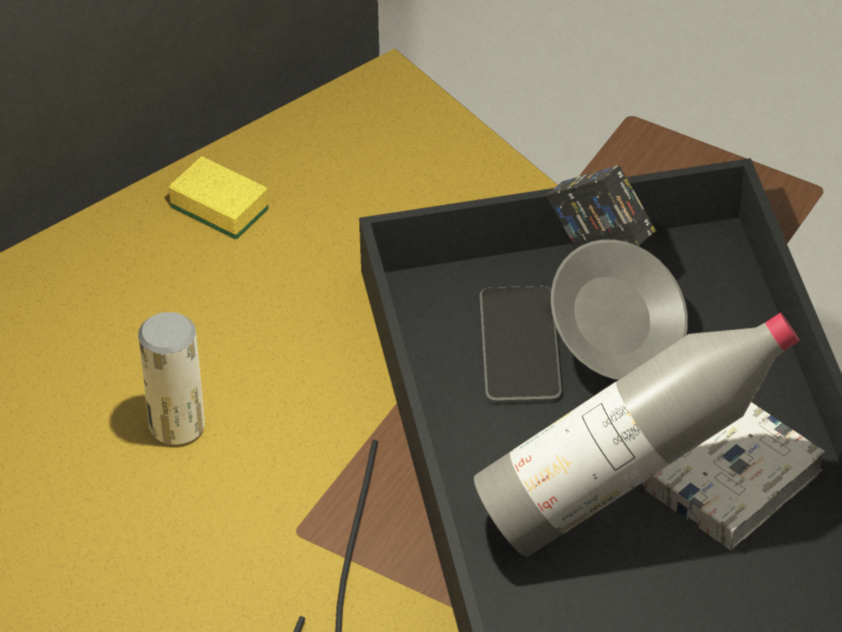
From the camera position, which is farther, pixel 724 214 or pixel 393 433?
pixel 724 214

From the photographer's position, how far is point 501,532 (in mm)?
2511

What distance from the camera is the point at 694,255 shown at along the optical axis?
9.300 feet

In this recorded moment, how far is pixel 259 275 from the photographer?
2.827m

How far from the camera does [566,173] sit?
4.146 meters

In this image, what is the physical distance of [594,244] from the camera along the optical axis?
106.65 inches

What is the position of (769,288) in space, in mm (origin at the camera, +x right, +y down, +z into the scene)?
(345, -27, 2797)

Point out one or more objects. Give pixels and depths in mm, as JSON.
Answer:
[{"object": "phone", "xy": [520, 346], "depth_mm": 2740}, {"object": "sponge", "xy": [219, 197], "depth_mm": 2860}]

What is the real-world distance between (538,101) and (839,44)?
483mm

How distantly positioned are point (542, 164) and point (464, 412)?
1.507 m

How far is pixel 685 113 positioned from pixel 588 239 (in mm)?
1505

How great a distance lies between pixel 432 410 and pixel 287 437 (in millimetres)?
142

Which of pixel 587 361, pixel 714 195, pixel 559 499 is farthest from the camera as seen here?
pixel 714 195

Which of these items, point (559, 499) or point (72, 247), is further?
point (72, 247)

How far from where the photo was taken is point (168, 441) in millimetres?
2664

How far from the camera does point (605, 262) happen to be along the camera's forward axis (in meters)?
2.719

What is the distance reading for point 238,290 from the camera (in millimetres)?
2812

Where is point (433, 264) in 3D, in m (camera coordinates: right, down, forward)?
(0.013, -0.052, 2.829)
